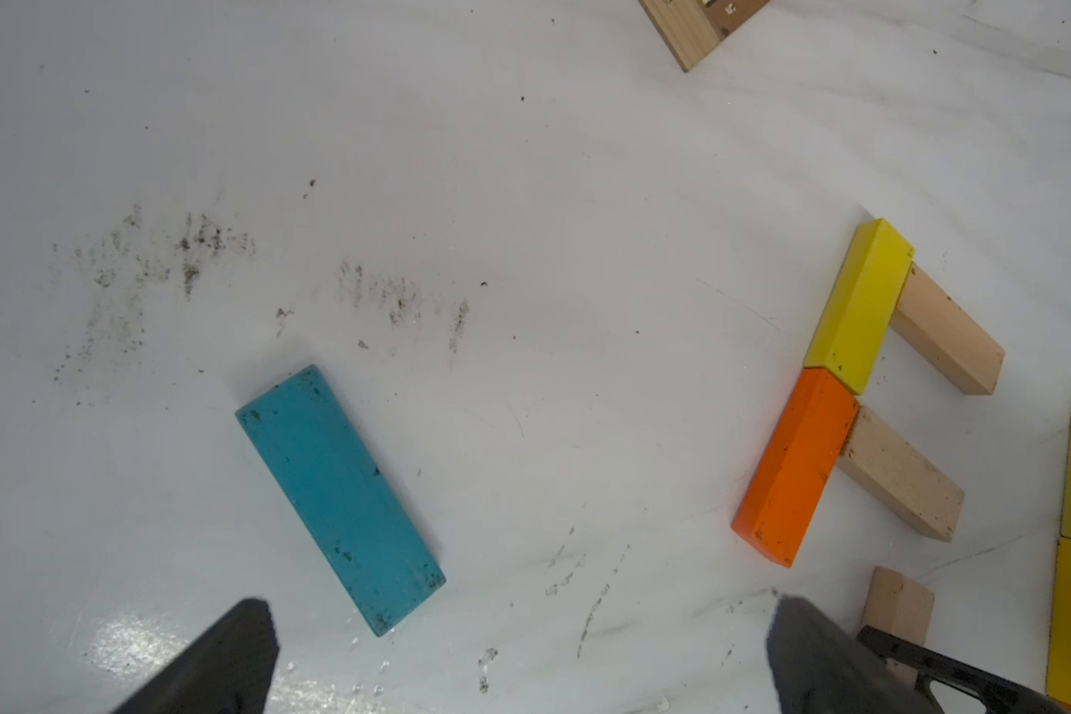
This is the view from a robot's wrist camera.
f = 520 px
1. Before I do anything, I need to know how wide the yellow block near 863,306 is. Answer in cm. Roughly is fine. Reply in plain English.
From the image, the width of the yellow block near 863,306 is estimated at 3 centimetres.
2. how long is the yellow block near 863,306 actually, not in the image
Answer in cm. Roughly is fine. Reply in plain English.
The object referred to as the yellow block near 863,306 is roughly 9 centimetres long.
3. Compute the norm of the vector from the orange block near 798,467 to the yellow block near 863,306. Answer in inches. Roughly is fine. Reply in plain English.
A straight line from the orange block near 798,467 to the yellow block near 863,306 would be 4 inches long.
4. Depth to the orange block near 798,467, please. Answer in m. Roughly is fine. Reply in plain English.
The camera is separated from the orange block near 798,467 by 0.25 metres.
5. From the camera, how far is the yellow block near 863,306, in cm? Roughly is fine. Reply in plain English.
The yellow block near 863,306 sits 27 centimetres from the camera.
